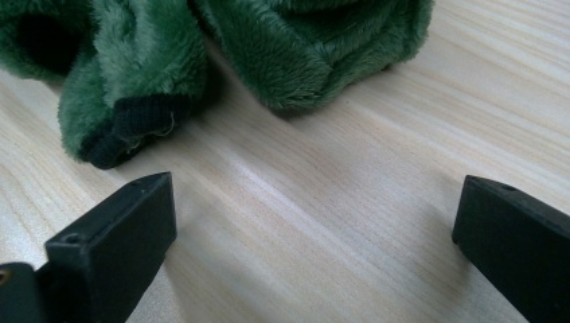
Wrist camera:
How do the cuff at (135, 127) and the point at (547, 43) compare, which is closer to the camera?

the cuff at (135, 127)

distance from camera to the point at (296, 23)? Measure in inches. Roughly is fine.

around 3in

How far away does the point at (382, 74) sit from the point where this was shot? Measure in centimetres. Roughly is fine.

around 13cm

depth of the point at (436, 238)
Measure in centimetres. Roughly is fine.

around 10cm

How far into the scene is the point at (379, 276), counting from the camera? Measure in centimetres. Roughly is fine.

around 9cm

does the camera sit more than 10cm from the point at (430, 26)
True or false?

true

